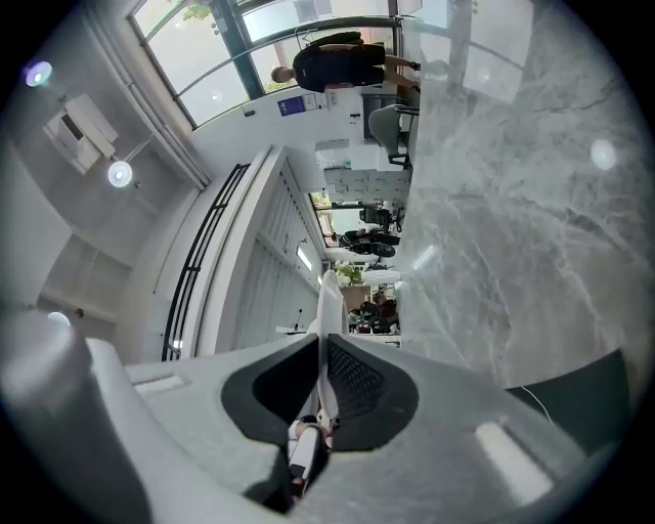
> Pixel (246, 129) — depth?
2.40 m
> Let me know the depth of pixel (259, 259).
2.68 m
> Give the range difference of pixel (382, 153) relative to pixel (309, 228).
-3.03 m
